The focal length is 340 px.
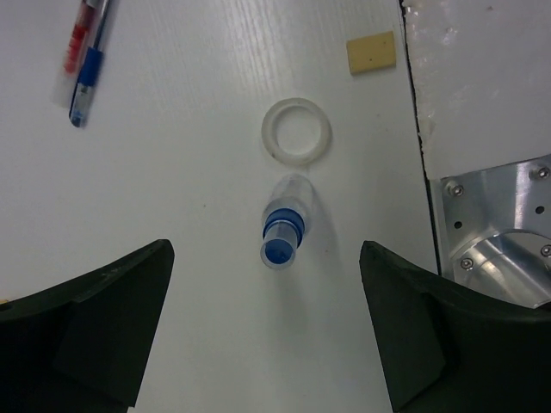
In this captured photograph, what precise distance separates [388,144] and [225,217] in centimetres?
14.8

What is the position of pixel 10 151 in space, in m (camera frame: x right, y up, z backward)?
(-0.242, 0.054, -0.301)

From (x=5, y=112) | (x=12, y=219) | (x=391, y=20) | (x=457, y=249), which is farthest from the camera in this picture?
(x=12, y=219)

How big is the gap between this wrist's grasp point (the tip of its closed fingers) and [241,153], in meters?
0.145

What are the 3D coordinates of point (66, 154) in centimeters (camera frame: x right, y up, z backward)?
(-18.7, 5.0, -29.5)

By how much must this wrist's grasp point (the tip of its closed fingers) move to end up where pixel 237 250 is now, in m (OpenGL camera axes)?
(-0.031, -0.019, -0.153)

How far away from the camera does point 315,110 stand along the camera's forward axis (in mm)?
259

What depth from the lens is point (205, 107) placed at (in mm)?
270

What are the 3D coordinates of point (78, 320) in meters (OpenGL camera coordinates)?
(-0.049, -0.027, -0.082)

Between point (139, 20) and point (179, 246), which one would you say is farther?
point (179, 246)

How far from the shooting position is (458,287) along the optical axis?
90mm

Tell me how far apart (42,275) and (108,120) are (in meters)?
0.178

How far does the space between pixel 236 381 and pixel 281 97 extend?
11.03 inches

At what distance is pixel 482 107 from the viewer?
24.3 centimetres

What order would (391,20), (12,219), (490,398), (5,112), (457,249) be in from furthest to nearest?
(12,219), (5,112), (457,249), (391,20), (490,398)

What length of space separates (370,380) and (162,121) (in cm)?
30.7

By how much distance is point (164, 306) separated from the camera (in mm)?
328

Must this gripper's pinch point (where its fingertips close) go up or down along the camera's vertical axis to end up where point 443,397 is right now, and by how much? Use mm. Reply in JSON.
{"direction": "down", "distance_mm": 27}

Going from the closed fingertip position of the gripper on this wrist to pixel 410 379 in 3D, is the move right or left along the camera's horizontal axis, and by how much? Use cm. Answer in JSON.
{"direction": "right", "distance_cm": 4.3}

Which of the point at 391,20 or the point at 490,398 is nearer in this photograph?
the point at 490,398

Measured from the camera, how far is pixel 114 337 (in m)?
0.099

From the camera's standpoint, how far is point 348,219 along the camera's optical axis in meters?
0.283

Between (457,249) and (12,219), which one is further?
(12,219)

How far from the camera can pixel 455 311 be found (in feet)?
0.229

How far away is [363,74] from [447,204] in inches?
4.67

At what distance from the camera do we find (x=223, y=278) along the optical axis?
312mm

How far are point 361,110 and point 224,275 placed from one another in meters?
0.186
